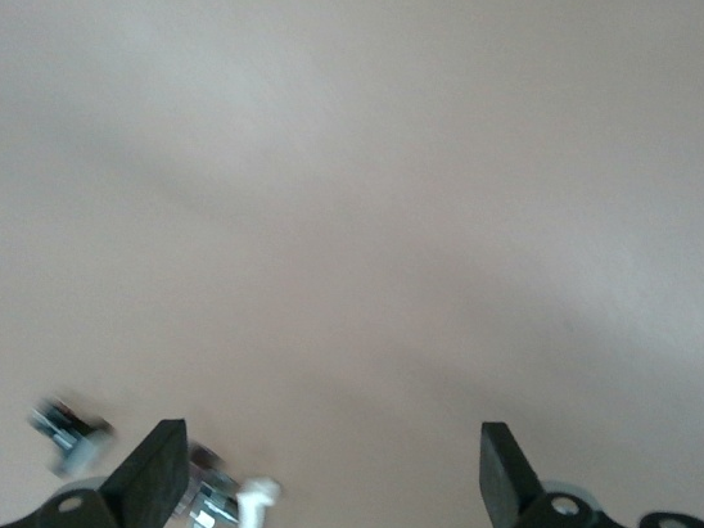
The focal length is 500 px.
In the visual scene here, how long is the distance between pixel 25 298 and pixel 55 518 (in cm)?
43.5

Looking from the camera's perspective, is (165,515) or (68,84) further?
(68,84)

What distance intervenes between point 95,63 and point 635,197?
469 mm

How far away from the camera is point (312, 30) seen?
1.335 ft

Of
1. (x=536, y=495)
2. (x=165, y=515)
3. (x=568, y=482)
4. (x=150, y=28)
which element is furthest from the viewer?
(x=568, y=482)

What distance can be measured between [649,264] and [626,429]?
5.95 inches

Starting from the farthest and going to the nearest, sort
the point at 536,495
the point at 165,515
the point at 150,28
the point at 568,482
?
the point at 568,482 → the point at 150,28 → the point at 165,515 → the point at 536,495

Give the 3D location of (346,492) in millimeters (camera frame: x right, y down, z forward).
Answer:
(-5, 215, 469)

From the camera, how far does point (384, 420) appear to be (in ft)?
1.492

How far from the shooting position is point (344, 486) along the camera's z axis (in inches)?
18.42

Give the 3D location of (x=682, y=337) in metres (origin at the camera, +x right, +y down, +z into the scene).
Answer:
(0.288, 0.064, 0.422)

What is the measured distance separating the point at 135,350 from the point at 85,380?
2.35 inches

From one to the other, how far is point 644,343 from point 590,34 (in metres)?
0.265

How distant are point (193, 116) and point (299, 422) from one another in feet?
0.943

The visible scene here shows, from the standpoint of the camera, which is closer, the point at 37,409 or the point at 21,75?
the point at 21,75

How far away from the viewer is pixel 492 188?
0.415 metres

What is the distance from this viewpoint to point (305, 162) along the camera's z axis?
42.4 centimetres

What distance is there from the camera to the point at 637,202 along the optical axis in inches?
16.06

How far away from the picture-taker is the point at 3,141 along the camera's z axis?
44.1cm

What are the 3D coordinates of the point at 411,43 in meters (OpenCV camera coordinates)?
(0.049, -0.180, 0.402)

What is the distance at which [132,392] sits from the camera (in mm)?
469

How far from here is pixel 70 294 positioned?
459 millimetres
